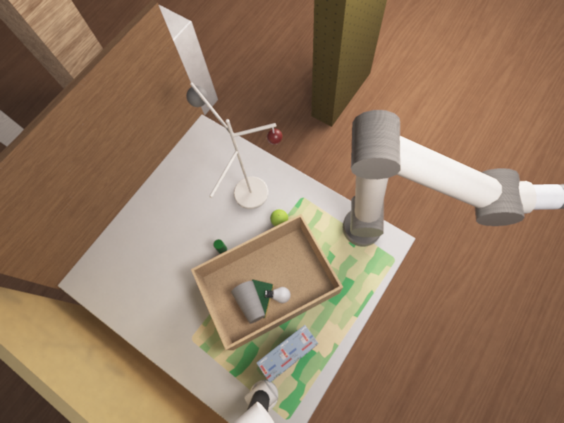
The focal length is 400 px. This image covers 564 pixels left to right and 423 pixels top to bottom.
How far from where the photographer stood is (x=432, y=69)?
2.466 m

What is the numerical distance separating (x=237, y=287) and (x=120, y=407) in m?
0.435

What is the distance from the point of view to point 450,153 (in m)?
2.262

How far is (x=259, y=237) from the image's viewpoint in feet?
4.054

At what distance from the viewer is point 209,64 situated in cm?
257.6

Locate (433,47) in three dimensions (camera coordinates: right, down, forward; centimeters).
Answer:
(96.0, -104.1, 252.3)

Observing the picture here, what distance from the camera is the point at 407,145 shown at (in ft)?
2.673

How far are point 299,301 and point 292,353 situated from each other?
269mm

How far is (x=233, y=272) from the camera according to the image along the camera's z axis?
1316 mm

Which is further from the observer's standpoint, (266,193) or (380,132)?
(266,193)

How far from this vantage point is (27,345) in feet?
2.958

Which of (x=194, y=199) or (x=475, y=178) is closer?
(x=475, y=178)

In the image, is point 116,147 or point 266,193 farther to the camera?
point 266,193

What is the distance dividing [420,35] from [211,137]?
178.5 centimetres

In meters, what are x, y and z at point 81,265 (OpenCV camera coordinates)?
(-0.685, 0.184, 1.357)

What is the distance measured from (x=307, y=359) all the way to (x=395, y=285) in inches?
37.68

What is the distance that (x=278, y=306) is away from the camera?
4.168ft
